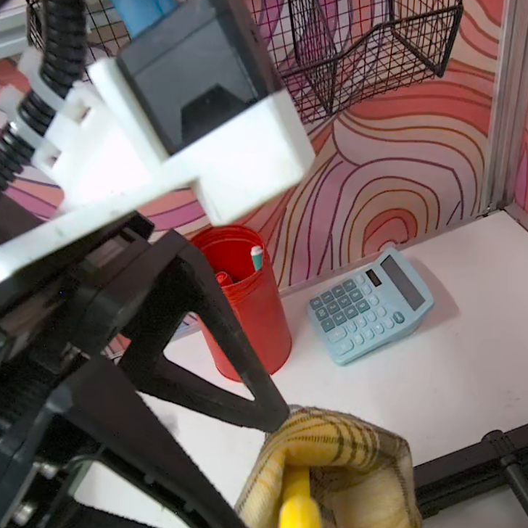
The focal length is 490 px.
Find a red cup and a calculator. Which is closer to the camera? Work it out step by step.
Red cup: at (253, 290), depth ≈ 53.2 cm
Calculator: at (378, 302), depth ≈ 63.9 cm
Compare the depths: 53.2 < 63.9
Closer to the camera: red cup
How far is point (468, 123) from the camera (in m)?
0.707
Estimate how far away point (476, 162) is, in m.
0.754
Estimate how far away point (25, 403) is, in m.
0.139
